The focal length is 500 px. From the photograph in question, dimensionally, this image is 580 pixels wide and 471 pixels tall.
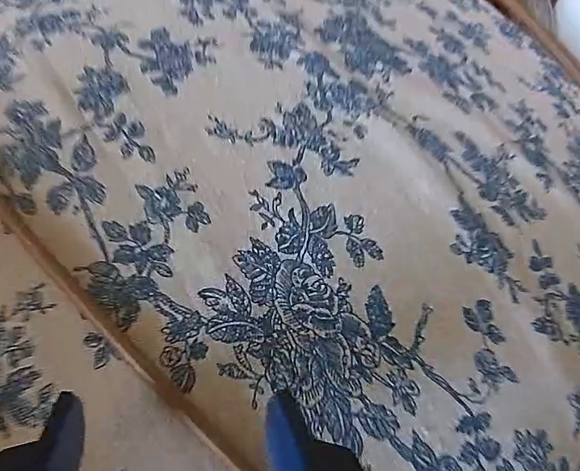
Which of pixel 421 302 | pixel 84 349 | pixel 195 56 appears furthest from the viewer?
pixel 195 56

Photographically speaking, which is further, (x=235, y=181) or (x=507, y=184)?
(x=507, y=184)

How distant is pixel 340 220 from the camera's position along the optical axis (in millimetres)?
191

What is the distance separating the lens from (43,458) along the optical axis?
0.264 feet

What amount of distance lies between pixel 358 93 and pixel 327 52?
3.7cm

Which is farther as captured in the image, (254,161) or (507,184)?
(507,184)

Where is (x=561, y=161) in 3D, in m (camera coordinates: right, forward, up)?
(0.165, 0.266, 0.046)

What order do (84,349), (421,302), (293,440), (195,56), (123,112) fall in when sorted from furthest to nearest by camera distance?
(195,56)
(123,112)
(421,302)
(84,349)
(293,440)

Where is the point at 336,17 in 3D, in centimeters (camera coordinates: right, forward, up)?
(3.4, 29.2, 13.6)

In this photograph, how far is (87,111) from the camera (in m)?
0.195

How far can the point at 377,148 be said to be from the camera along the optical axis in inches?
8.76

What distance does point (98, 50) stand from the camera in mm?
223

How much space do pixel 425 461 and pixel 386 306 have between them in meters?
0.056

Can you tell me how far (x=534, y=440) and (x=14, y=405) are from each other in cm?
17.8

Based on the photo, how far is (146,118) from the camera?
20.0cm

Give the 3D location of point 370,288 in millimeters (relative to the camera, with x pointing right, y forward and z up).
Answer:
(29, 177, -18)

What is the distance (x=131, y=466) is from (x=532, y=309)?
166 millimetres

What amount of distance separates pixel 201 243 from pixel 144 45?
0.125 meters

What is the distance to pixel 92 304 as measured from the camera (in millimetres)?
146

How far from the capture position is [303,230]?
184 mm

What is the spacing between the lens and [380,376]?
15.8 centimetres

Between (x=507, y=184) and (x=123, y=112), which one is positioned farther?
(x=507, y=184)

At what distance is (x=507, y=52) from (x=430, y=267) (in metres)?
0.238
